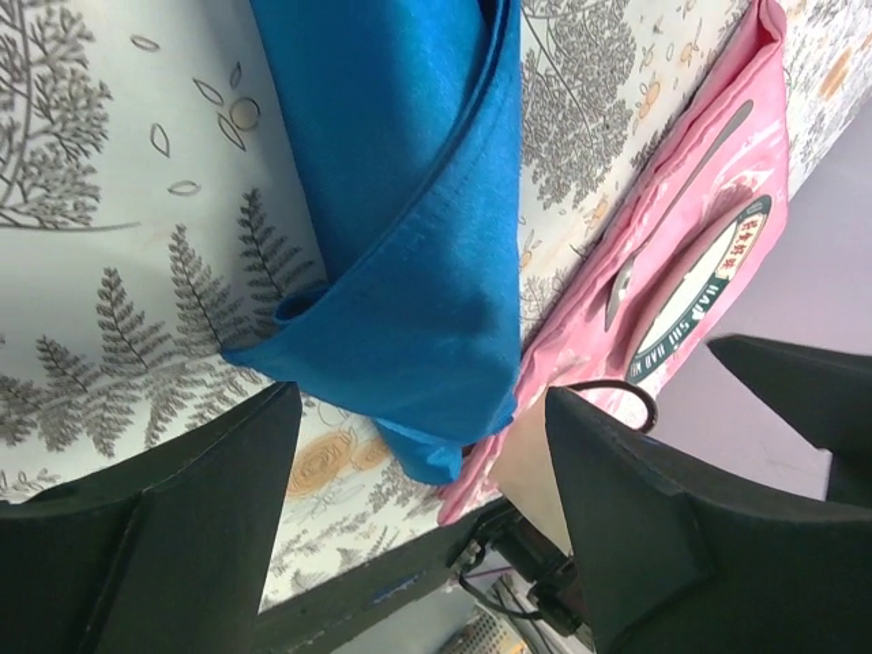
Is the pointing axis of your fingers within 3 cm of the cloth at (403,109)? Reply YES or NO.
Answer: NO
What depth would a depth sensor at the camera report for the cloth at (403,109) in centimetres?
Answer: 10 cm
